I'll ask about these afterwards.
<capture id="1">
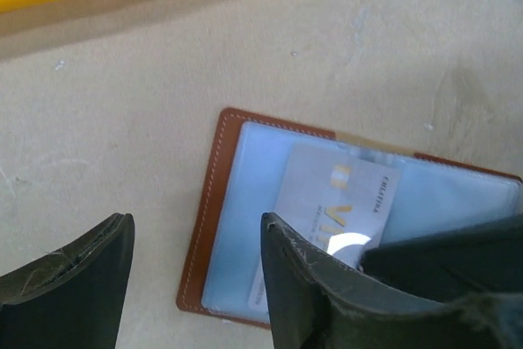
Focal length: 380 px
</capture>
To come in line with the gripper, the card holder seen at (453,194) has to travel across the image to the left.
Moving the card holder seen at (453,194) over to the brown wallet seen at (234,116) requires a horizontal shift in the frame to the left.
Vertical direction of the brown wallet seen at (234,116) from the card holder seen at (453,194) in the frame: up
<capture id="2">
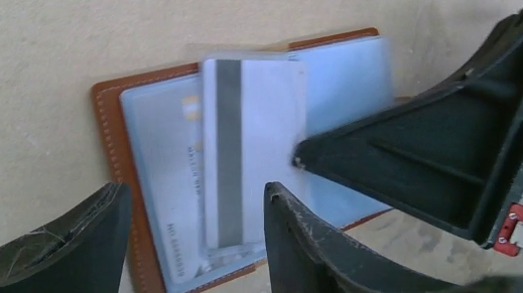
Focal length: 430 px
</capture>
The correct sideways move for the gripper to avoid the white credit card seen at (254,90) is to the left.
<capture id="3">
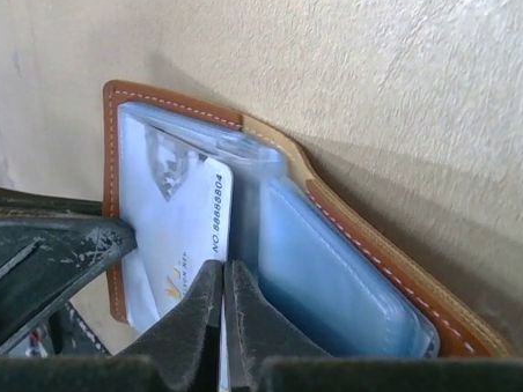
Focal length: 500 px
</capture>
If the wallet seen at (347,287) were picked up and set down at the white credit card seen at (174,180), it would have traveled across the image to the left.
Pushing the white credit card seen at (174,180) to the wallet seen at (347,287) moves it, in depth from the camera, closer
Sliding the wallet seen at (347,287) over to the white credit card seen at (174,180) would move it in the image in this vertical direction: up.
